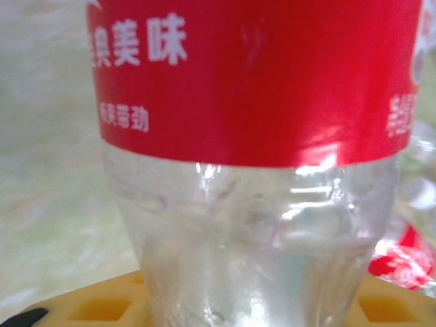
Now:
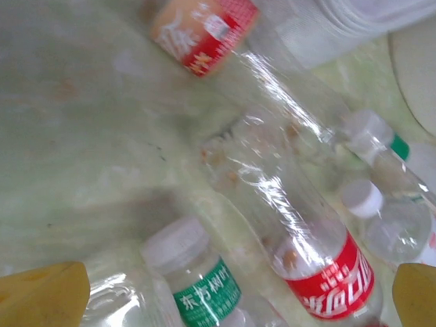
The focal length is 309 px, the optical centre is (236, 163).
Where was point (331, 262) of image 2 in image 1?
[395, 243]
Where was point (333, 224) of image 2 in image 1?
[393, 214]
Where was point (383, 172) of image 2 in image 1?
out of view
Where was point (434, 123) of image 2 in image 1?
out of view
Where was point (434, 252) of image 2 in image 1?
out of view
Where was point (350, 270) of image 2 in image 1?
[412, 249]
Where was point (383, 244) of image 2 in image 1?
out of view
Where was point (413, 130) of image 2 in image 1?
out of view
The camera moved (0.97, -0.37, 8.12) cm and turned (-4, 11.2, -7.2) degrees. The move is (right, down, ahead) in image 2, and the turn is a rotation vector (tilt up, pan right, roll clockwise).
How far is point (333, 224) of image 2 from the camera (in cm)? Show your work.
Match in image 1: (393, 214)
Lens distortion: small
Without the rotation = (393, 214) rotated by (4, -11.2, 7.2) degrees = (317, 203)
Disparity in y = 203 - 224 = -21 px
Pixels from centre = 203 - 163 = 40 px
Depth = (focal length * move down - pixels from centre * move ahead) / disparity = (309 * (-0.37) - 40 * 8.12) / (-21) = (-114.33 - 324.8) / (-21) = -439.13 / (-21) = 20.9 cm
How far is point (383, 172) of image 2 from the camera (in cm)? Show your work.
Match in image 1: out of view, so can't triangulate
Estimated depth: about 31.2 cm
